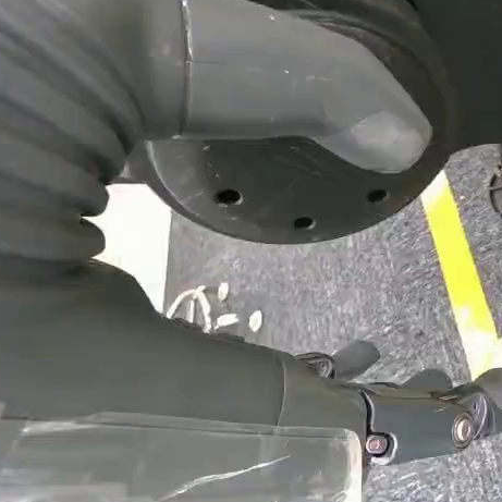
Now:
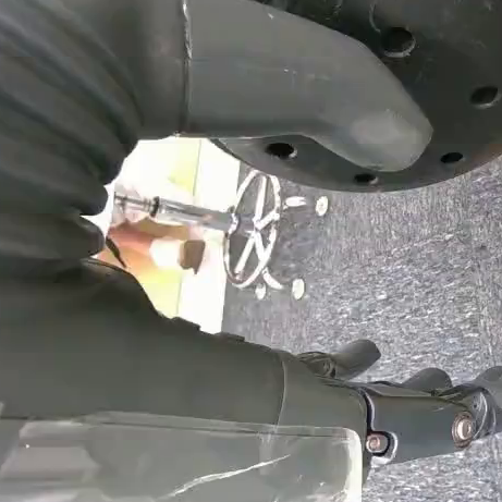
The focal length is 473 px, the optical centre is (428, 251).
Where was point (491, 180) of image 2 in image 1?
[419, 268]
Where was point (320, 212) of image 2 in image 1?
[253, 328]
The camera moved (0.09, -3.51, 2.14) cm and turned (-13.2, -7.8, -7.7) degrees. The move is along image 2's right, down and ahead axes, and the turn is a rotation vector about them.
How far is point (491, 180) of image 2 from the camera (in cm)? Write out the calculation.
In image 1: (419, 268)
Lens distortion: small
With the camera's turn undone = (419, 268) rotated by (13.2, 7.8, 7.7) degrees = (489, 161)
Disparity in y = 161 − 180 = -19 px
Pixels from centre = 161 − 251 = -90 px
Depth = (focal length × move down − pixels from centre × move ahead) ÷ disparity = (473 × (-3.51) − (-90) × 2.14) ÷ (-19) = (-1660.23 − (-192.6)) ÷ (-19) = -1467.63 ÷ (-19) = 77.2 cm
